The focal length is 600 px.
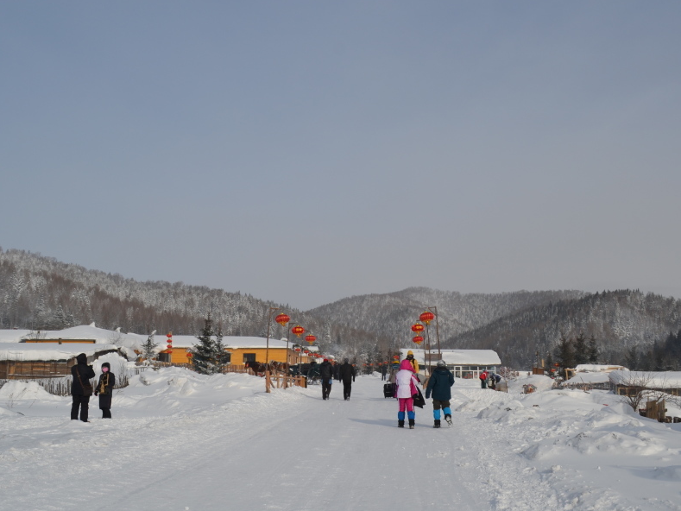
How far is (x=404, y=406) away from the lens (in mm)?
15445

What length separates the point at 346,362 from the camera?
1048 inches

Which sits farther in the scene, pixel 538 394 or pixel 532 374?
pixel 532 374

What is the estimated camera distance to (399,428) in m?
15.0

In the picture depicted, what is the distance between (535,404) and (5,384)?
20.9 m

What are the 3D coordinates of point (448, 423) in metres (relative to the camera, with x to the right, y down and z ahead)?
(2.91, 4.53, 16.16)

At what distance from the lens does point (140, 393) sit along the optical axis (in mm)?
29081

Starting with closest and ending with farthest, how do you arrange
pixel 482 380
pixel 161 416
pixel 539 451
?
pixel 539 451 < pixel 161 416 < pixel 482 380

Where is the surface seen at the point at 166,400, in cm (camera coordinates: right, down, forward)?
(-624, 518, 2139)

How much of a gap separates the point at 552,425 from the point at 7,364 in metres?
41.3

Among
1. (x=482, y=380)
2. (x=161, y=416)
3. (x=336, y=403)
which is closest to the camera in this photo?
(x=161, y=416)

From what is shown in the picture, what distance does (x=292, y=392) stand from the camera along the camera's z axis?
29.1 metres

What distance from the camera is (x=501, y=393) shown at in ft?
93.2

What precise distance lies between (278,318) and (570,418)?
24.0 meters

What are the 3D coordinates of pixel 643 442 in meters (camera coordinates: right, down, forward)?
(4.96, 3.06, 9.83)

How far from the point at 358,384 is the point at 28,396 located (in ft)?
107

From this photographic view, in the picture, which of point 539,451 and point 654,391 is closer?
point 539,451

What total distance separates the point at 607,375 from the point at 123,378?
57.0 meters

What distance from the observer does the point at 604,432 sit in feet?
35.0

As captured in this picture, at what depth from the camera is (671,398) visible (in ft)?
135

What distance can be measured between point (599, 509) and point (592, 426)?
6639 millimetres

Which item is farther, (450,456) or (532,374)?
(532,374)

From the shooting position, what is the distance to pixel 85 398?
13669 mm
